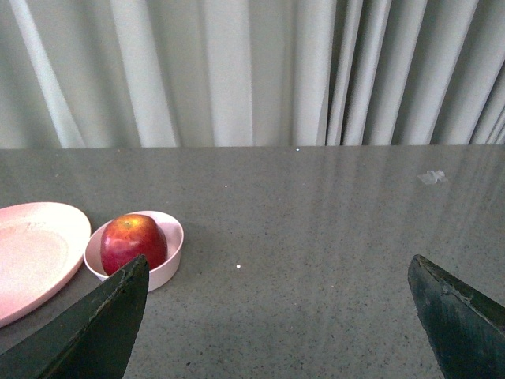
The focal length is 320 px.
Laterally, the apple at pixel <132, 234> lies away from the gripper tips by 0.147 meters left.
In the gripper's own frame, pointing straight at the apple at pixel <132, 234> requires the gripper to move down.
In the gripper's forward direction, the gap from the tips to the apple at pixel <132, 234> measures 0.211 meters.
